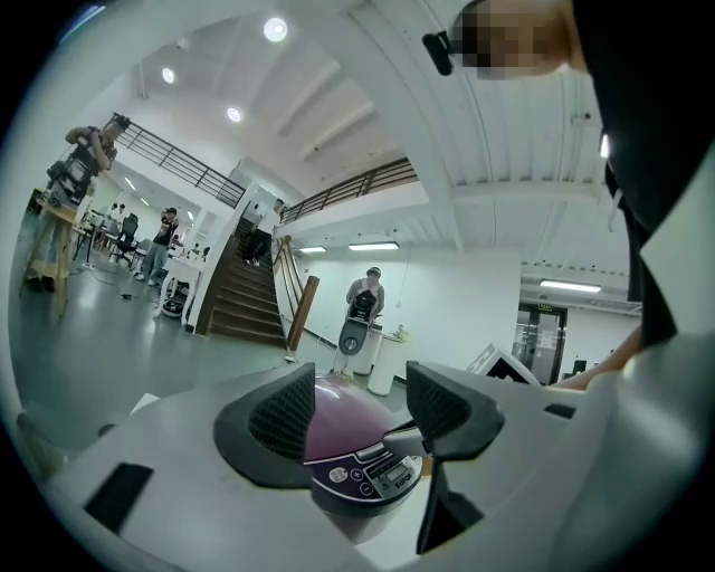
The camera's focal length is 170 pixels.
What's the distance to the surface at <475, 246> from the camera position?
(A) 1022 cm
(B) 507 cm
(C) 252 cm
(C) 252 cm
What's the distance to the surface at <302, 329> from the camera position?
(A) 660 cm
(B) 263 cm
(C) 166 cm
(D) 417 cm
(B) 263 cm
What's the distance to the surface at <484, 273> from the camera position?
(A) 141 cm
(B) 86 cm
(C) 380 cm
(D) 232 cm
(D) 232 cm
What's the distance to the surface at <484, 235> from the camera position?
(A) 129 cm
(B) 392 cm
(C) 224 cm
(C) 224 cm
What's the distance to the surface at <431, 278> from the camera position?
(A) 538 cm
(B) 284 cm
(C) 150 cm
(B) 284 cm
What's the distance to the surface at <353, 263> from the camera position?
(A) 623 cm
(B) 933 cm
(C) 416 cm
(C) 416 cm
